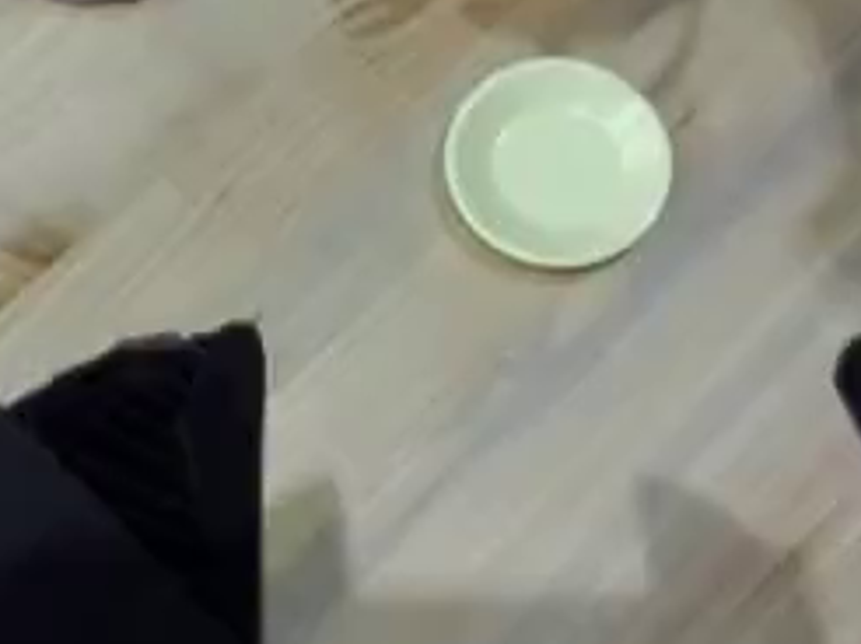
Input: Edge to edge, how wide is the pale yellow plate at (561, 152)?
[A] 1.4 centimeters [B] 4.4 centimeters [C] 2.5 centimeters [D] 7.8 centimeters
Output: D
